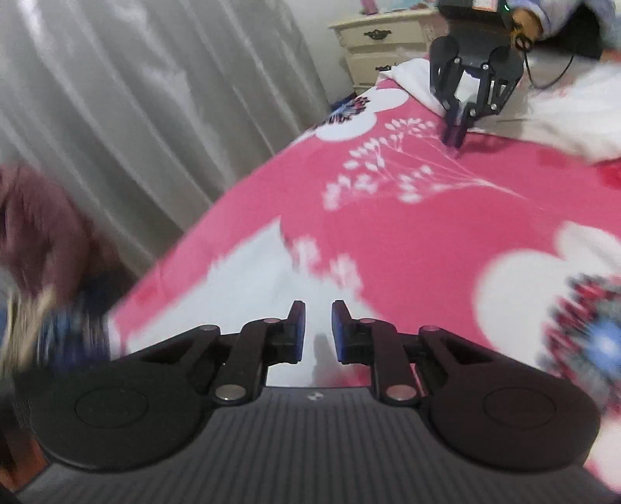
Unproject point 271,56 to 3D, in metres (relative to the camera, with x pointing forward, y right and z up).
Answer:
(1.079, -0.203, 0.901)

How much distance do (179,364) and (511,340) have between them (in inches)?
7.91

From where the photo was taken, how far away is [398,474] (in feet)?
0.121

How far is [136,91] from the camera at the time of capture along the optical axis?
81.5 cm

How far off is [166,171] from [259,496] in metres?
1.229

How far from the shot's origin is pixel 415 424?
0.047m

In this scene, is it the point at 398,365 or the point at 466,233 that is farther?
the point at 466,233

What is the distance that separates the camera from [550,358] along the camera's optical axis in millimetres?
143

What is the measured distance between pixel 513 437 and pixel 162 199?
126.0 cm

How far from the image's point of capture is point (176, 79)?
0.893 m

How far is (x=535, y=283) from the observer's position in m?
0.179

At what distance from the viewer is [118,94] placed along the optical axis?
2.541ft

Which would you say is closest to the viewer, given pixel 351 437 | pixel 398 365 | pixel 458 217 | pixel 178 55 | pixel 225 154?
pixel 351 437

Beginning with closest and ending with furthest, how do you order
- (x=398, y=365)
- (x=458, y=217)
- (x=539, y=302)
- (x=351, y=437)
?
(x=351, y=437) < (x=398, y=365) < (x=539, y=302) < (x=458, y=217)

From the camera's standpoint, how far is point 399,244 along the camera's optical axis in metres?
0.244

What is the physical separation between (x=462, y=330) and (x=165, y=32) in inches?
50.76

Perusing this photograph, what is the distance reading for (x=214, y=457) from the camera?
39mm

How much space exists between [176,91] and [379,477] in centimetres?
124.5

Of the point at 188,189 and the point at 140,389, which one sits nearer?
the point at 140,389

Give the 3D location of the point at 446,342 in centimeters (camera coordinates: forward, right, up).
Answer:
(8.1, 4.1, -2.7)

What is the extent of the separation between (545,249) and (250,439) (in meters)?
0.258

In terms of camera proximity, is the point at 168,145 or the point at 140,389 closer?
the point at 140,389

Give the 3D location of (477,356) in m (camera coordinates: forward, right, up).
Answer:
(0.071, 0.047, -0.030)
